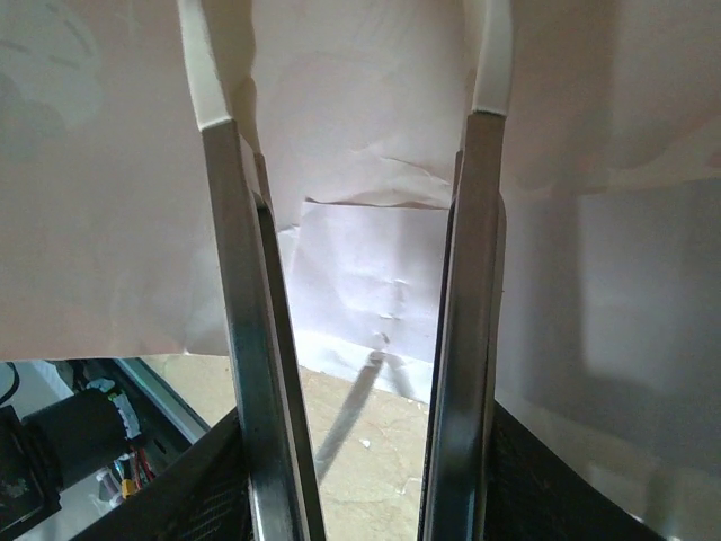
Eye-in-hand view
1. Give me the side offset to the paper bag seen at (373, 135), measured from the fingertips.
right by 0.2cm
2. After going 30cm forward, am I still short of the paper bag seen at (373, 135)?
no
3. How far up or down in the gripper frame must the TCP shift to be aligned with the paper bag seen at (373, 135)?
up by 3.6cm
